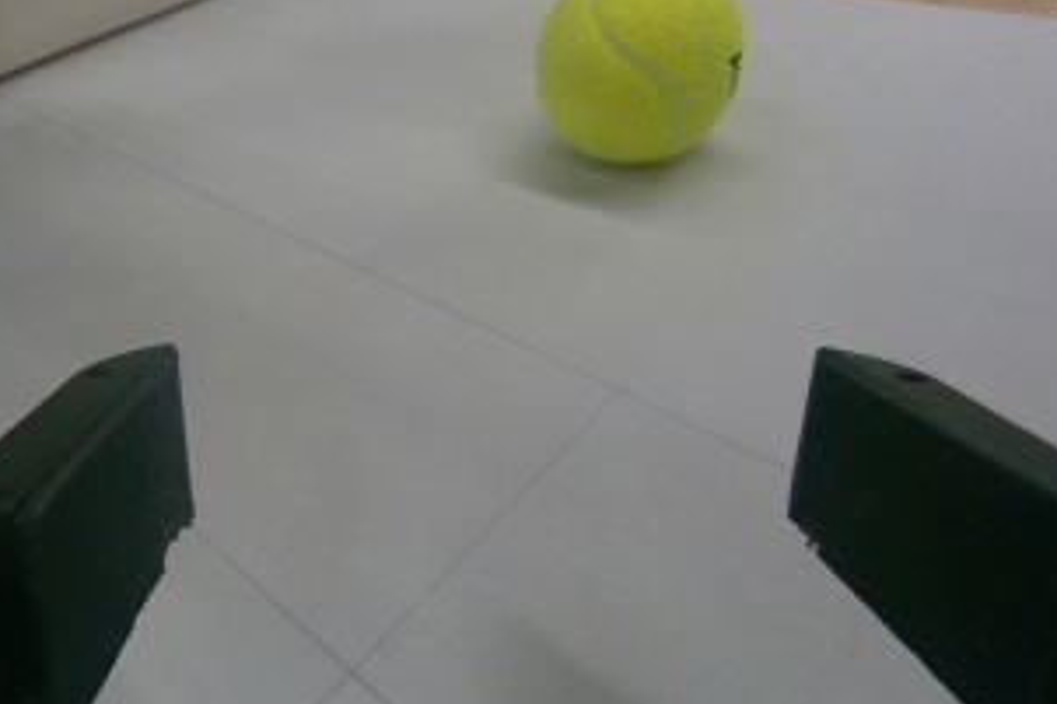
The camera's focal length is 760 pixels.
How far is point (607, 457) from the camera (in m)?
0.175
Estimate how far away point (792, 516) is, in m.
0.101
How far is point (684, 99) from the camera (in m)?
0.232
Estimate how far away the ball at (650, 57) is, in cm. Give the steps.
Physical span ≈ 6.4 cm
Endpoints: (537, 57), (743, 57)
Span in pixels = 743 - 537 = 206 px
Depth = focal length * physical span / span in pixels = 760 * 6.4 / 206 = 23.6 cm
